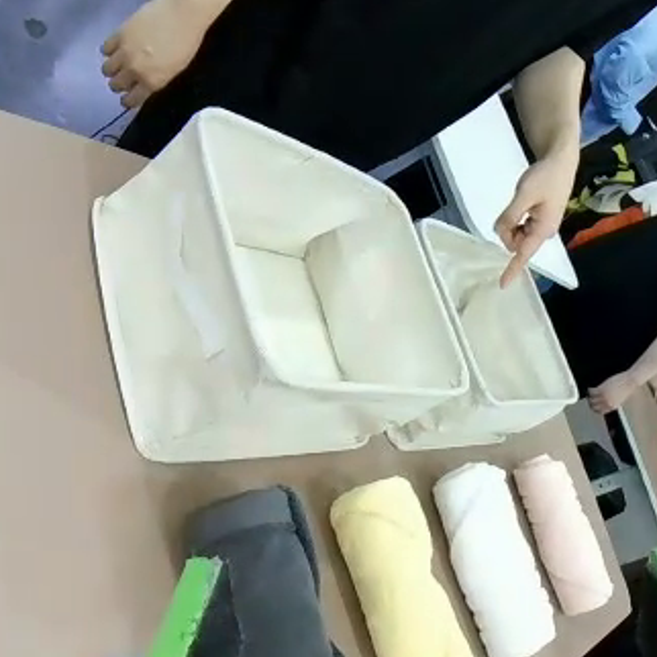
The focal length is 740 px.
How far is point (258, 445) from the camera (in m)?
0.551
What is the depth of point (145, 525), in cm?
46.2
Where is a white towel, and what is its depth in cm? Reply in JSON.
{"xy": [492, 553], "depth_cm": 73.7}
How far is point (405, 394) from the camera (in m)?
0.563
